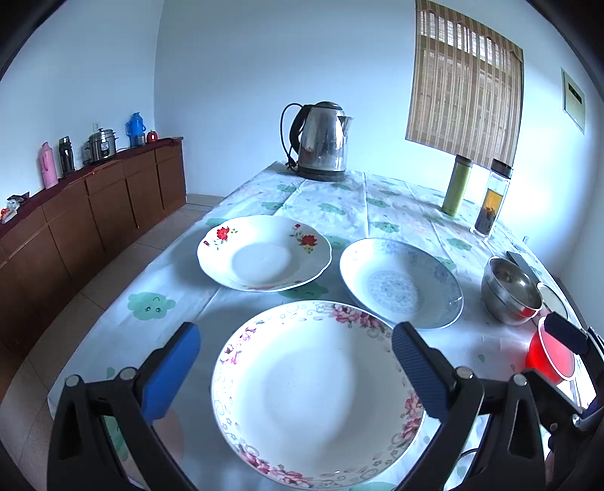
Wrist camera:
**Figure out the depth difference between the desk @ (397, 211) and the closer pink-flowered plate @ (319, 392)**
Approximately 13.8 inches.

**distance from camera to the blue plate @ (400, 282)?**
Approximately 11.9 inches.

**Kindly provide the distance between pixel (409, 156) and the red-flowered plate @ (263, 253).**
Approximately 73.0 inches.

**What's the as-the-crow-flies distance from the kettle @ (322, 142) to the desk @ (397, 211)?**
Approximately 11.9 inches.

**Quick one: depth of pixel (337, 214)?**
Approximately 18.7 inches.

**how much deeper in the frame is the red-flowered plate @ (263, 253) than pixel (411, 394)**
Approximately 7.1 inches.

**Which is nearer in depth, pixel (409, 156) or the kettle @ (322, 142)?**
The kettle @ (322, 142).

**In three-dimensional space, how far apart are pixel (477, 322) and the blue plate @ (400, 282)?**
Approximately 5.3 inches.

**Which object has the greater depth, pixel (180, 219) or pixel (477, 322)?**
Pixel (180, 219).

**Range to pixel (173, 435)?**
Approximately 4.9 inches.

